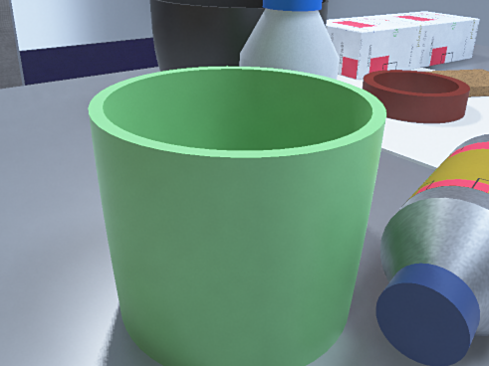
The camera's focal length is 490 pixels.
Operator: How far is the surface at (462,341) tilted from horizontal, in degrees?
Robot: 90°.
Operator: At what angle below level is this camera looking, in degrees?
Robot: 27°.
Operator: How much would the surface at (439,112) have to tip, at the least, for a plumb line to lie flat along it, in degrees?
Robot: 0°.
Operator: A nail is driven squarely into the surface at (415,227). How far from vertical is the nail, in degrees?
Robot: 49°.
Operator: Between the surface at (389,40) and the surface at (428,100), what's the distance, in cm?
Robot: 17.2 centimetres.
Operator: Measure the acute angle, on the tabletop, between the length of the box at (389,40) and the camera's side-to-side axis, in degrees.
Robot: 35°.
